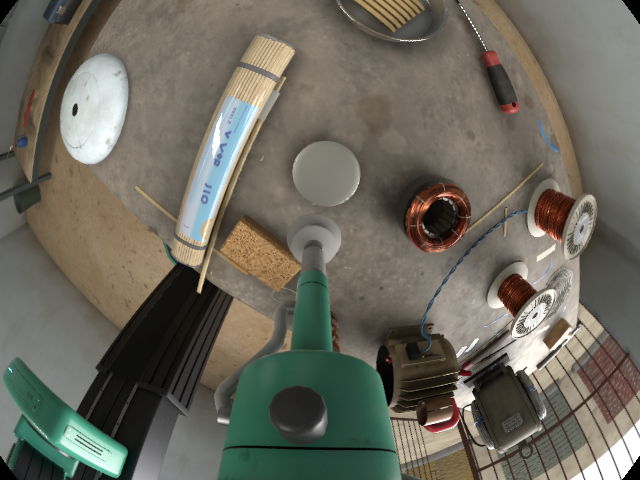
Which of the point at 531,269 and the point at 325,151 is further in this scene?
the point at 531,269

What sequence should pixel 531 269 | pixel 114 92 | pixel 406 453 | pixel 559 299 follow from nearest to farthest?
pixel 114 92 < pixel 531 269 < pixel 559 299 < pixel 406 453

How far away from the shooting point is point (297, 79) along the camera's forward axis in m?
0.246

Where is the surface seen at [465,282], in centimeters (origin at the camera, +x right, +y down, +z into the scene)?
(28.1, 8.2, 38.4)

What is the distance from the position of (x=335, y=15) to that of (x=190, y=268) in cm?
89.7

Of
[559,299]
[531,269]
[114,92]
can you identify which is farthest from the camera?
[559,299]

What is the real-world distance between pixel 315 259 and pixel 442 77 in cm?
30.8

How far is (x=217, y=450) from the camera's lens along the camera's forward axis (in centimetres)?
142.2

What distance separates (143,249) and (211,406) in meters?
1.749

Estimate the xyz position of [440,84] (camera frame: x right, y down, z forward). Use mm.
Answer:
(167, -215, 241)

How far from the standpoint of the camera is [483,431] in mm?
415

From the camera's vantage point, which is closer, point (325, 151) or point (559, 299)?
point (325, 151)

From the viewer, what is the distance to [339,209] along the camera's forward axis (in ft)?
1.060

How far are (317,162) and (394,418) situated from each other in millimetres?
3099

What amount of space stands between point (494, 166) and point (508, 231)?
0.136 m

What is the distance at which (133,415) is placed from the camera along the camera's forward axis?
0.894 ft

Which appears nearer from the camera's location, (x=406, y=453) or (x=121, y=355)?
(x=121, y=355)

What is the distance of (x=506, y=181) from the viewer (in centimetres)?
29.7

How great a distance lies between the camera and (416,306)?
405mm

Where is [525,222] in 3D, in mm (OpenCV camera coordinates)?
(400, -34, 327)

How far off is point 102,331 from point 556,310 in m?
3.110

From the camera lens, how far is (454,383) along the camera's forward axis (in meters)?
0.317

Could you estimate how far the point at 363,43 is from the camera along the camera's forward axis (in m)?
0.222
